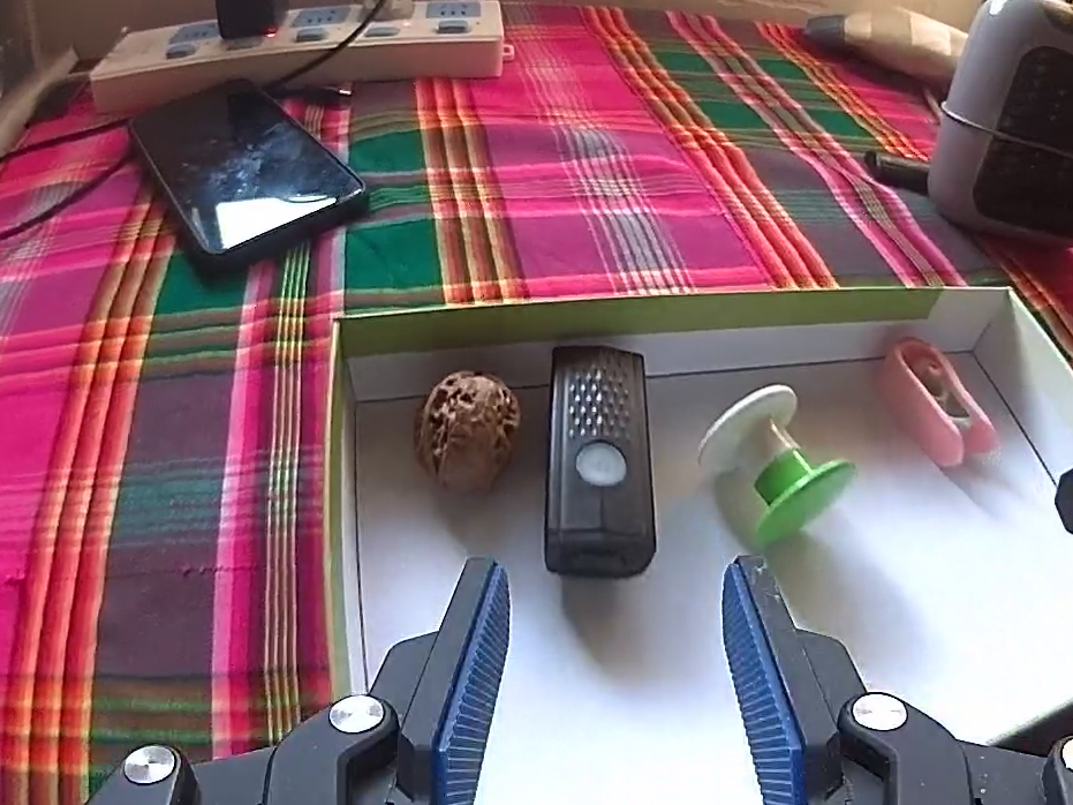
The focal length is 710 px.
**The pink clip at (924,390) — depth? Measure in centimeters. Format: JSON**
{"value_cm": 22.3}

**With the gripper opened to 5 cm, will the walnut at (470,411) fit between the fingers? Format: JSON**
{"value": true}

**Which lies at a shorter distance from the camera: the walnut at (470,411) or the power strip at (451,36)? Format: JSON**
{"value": "walnut"}

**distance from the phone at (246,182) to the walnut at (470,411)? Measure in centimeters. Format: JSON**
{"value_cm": 17.6}

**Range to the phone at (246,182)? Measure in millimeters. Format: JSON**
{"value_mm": 264}

